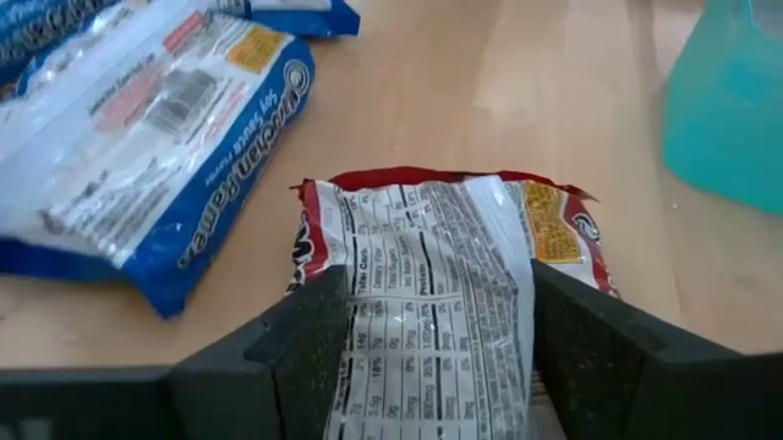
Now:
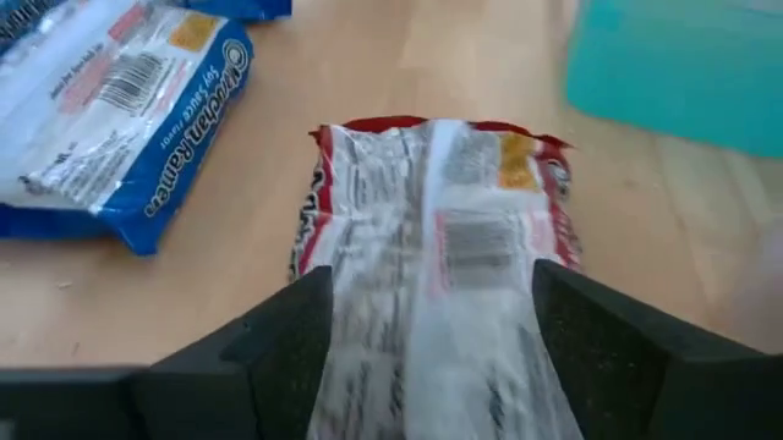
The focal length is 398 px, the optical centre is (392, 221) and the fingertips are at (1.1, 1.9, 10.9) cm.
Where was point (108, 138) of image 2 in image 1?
[146, 168]
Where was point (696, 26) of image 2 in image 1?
out of view
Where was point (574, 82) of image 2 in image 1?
[672, 149]
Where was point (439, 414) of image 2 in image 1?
out of view
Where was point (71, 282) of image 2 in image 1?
[80, 337]
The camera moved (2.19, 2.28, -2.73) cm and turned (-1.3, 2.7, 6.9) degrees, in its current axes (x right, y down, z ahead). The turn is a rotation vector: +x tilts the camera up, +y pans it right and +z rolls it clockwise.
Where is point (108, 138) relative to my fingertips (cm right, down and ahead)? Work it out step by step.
In image 1: (146, 168)
Lens distortion: small
Without the rotation = (146, 168) rotated by (1.3, -2.7, -6.9) degrees = (113, 189)
Parallax in y = 189 - 138 = 51 px
Pixels from centre = 189 - 221 = -32 px
Depth = (focal length × move down - pixels from centre × move ahead) / parallax = (398 × 2.28 - (-32) × (-2.73)) / 51 = (907.44 - 87.36) / 51 = 820.08 / 51 = 16.1 cm
Right of the camera = (x - centre x) × depth / focal length = (108 - 392) × 16.1 / 398 = -11.5 cm
Down from the camera = (y - centre y) × depth / focal length = (138 - 221) × 16.1 / 398 = -3.4 cm
From the fingertips = (right, down, depth) - fingertips = (-11.5, -3.4, 16.1) - (1.1, 1.9, 10.9) = (-12.6, -5.3, 5.2) cm
Is that point where the fingertips would close? no
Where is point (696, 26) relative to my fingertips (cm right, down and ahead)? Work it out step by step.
In image 1: out of view, so can't triangulate
Depth by eye ≈ 16.8 cm
Right of the camera ≈ 13.0 cm
Down from the camera ≈ -8.4 cm
From the fingertips = (right, down, depth) - fingertips = (13.0, -8.4, 16.8) - (1.1, 1.9, 10.9) = (11.9, -10.3, 5.9) cm
Is that point where the fingertips would close? no
